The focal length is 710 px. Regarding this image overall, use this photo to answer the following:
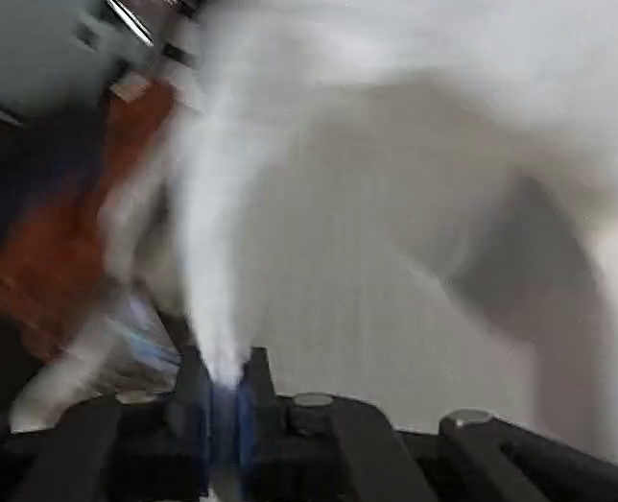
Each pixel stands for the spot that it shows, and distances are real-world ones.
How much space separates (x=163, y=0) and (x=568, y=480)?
1546 mm

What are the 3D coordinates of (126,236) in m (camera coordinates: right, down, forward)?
(-0.200, -0.015, 0.769)

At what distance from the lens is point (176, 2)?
4.751 ft

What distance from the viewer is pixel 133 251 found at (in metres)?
0.779

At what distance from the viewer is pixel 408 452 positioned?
0.282ft

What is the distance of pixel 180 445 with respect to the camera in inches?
3.79

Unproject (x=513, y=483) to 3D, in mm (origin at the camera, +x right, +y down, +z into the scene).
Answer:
(23, 26, 75)

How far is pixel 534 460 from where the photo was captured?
8.4cm

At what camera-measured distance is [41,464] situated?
7.6cm

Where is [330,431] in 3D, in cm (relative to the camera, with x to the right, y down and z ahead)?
(0.3, 2.5, 9.6)

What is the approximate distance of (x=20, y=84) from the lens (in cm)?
190.2

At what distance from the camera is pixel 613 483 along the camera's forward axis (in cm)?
7.5

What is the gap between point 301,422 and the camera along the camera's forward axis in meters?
0.103
